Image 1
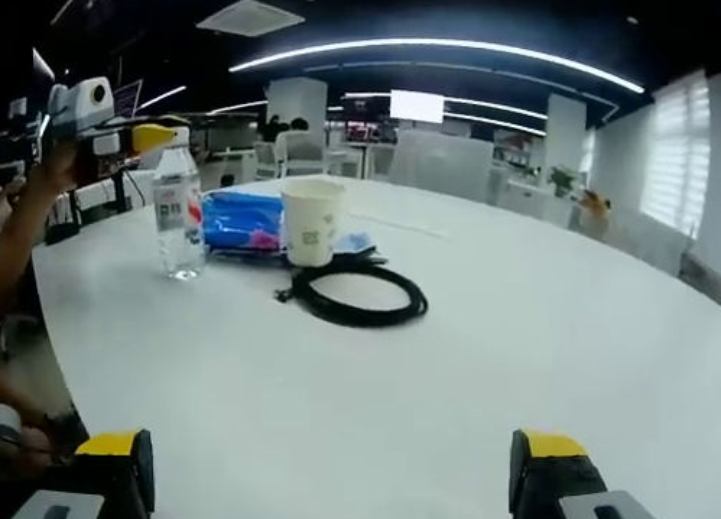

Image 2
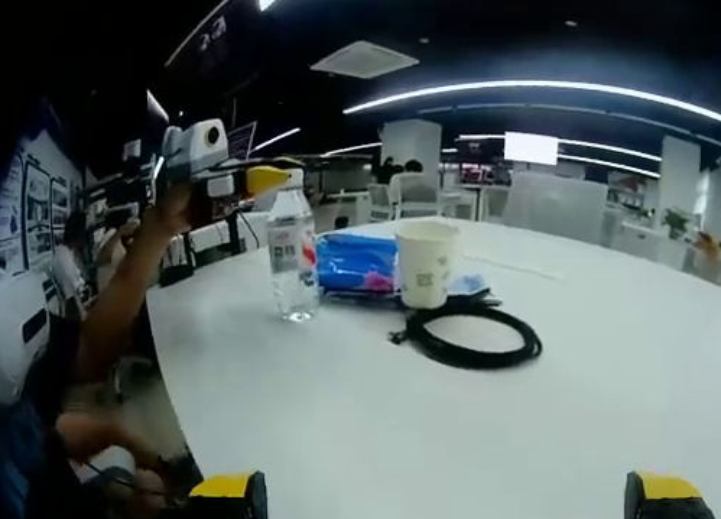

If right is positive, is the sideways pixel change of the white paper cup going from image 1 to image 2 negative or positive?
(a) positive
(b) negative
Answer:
(a)
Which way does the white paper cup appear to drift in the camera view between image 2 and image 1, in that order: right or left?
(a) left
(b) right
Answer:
(a)
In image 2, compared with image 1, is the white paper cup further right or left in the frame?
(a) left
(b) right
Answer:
(b)
